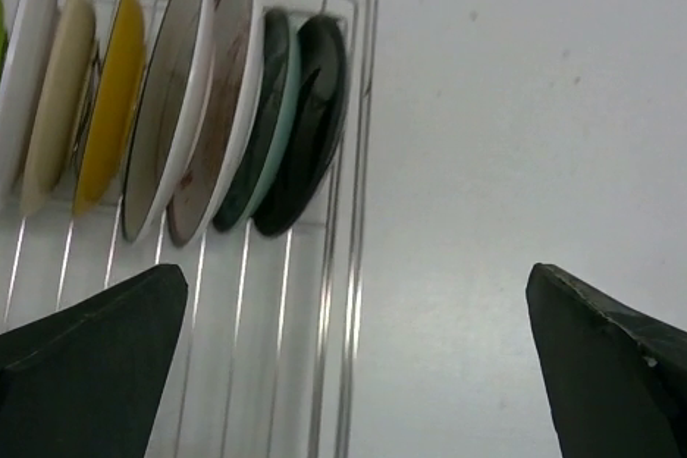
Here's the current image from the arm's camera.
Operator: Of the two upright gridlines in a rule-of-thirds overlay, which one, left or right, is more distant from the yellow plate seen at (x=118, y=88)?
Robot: right
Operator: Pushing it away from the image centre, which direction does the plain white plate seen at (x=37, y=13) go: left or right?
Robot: left
